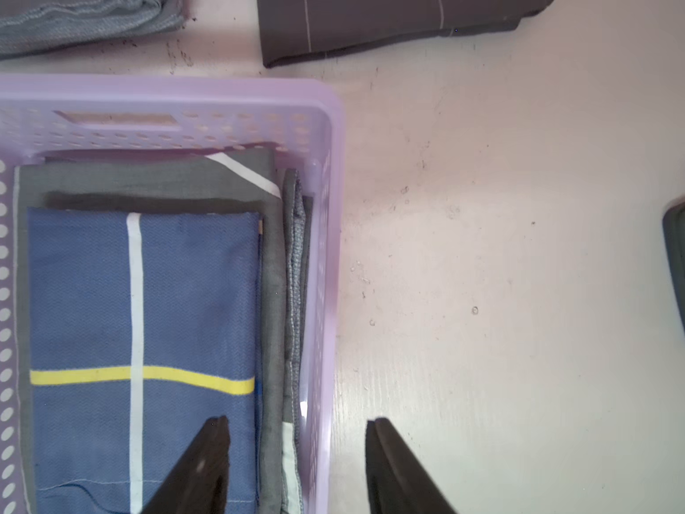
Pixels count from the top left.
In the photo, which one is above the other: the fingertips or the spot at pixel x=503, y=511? The fingertips
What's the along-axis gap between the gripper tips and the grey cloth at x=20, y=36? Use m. 0.198 meters
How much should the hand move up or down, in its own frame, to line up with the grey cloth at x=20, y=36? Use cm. Up 13.1 centimeters
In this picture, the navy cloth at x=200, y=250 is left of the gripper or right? Left
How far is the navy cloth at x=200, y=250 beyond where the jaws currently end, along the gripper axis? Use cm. 10.1 centimeters
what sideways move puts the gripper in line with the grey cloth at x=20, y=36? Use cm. Left 20.9 centimeters
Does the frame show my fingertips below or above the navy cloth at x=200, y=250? Below
